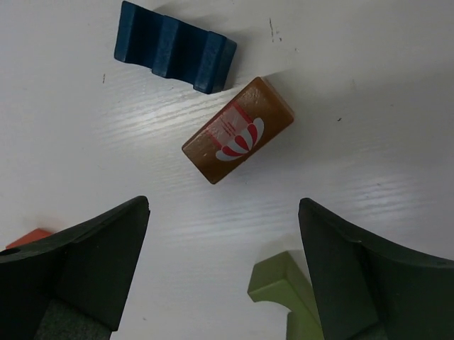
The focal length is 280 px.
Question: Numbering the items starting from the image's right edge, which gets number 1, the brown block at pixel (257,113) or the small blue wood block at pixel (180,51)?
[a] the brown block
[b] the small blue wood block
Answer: [a]

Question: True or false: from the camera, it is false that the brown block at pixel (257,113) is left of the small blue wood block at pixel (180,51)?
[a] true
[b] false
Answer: [a]

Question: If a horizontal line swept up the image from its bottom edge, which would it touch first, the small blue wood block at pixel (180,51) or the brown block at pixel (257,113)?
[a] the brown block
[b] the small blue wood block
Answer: [a]

